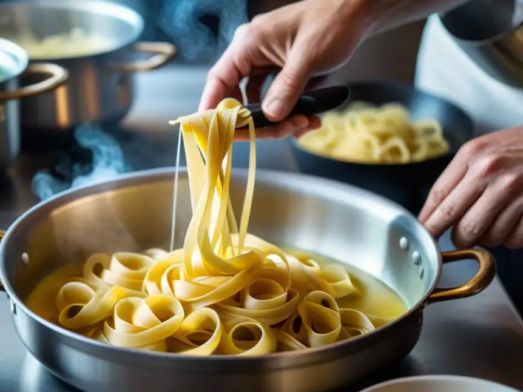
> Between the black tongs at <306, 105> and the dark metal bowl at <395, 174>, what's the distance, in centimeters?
15.4 centimeters
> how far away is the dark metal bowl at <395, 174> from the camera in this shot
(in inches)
49.3 inches
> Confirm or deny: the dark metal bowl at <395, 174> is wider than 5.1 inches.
yes
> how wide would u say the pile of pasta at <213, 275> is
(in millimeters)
255 millimeters
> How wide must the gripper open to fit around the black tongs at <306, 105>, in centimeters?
2.3 centimeters
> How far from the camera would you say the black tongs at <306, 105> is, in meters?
1.158 meters
